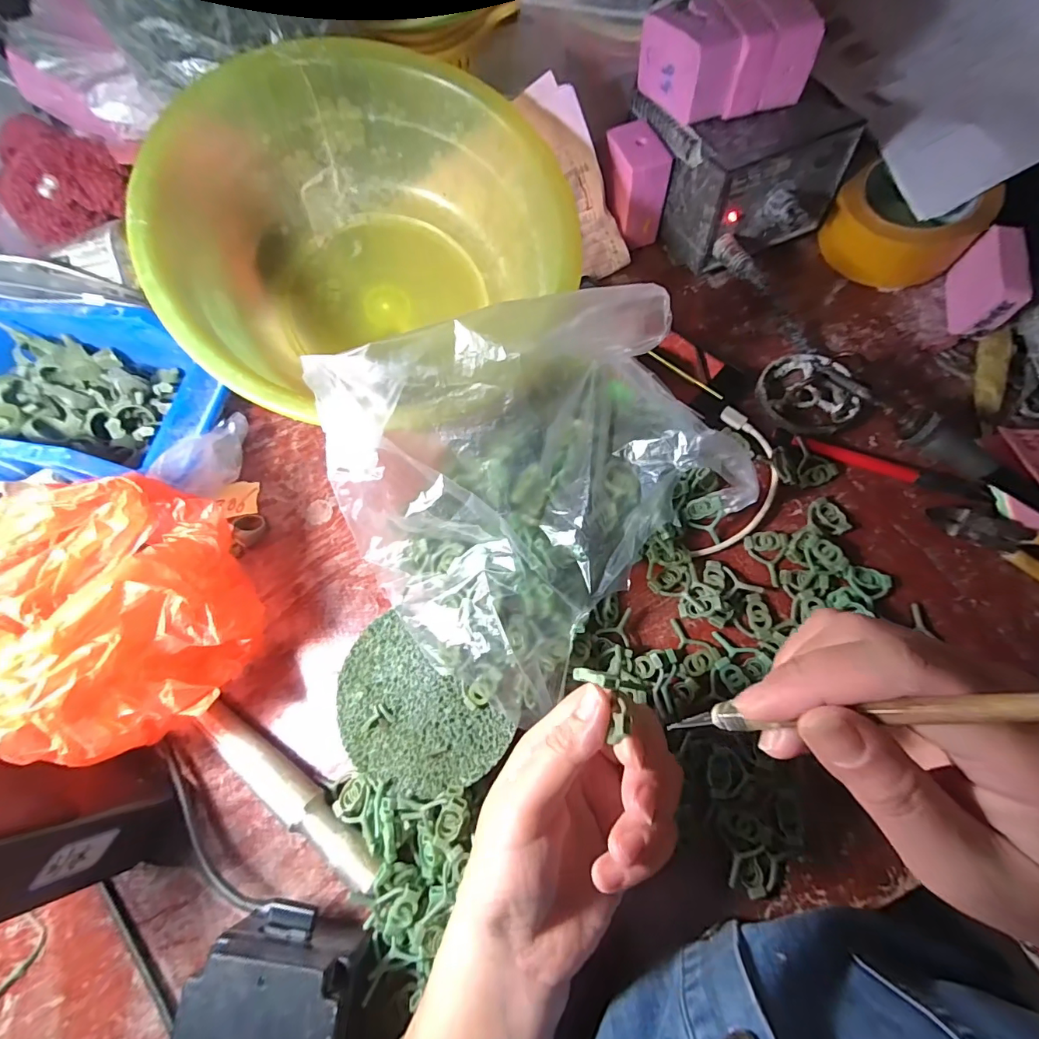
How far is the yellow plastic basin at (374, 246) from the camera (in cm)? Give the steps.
Opposite edges: (156, 316), (528, 121)
True span parallel to the image plane ≈ 29.7 cm
Apparent span = sqrt((528 - 156)^2 + (316 - 121)^2) = 420 px
Focal length ≈ 470 px
Depth = focal length * true span / apparent span = 470 * 29.7 / 420 = 33.2 cm
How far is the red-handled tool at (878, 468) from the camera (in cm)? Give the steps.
Opposite edges: (792, 442), (989, 496)
True span parallel to the image plane ≈ 14.0 cm
Apparent span = sqrt((989 - 792)^2 + (496 - 442)^2) = 204 px
Depth = focal length * true span / apparent span = 470 * 14.0 / 204 = 32.3 cm
